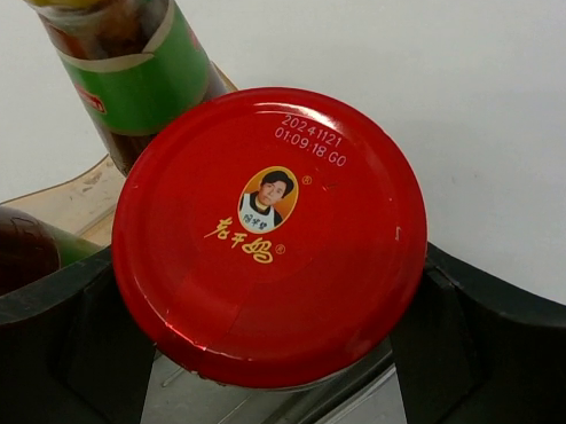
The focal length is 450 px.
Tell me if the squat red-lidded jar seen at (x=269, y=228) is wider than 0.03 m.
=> yes
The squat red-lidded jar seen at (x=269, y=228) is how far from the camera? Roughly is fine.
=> 0.09 m
